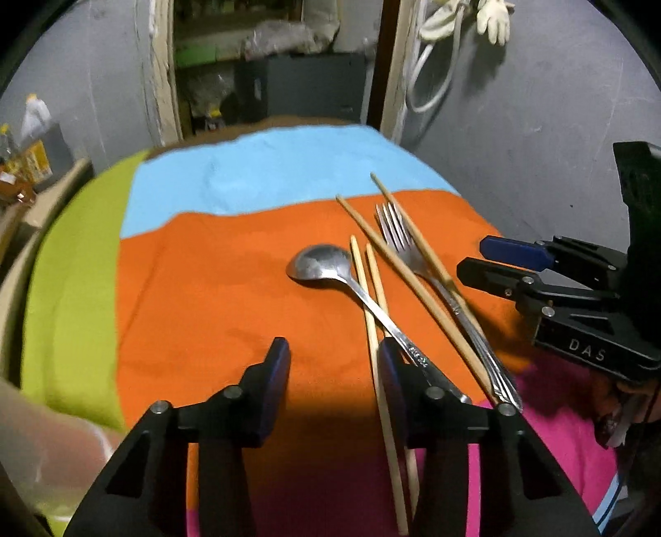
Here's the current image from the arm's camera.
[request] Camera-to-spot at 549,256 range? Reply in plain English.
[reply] It's roughly 128 mm from the lens.
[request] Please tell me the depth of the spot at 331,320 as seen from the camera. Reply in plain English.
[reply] 143 mm, roughly.
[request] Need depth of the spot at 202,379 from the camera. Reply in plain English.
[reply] Roughly 112 mm.
